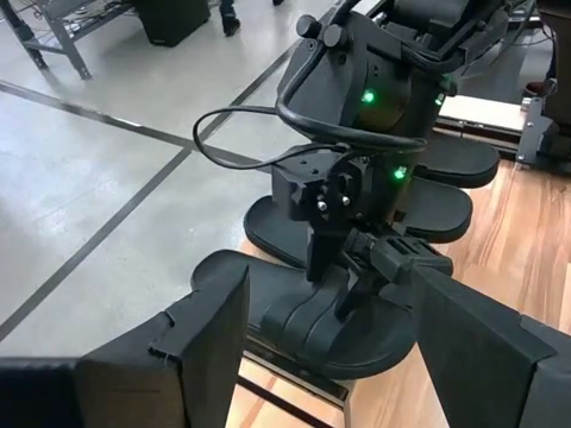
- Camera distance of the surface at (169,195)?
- 2123 mm
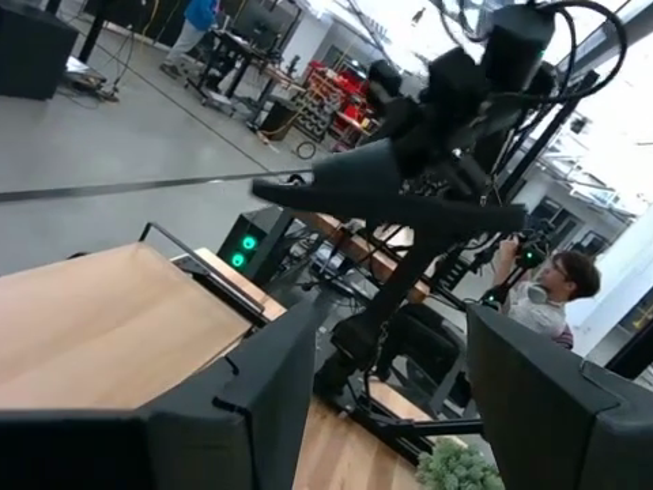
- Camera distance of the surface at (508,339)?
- 80 mm
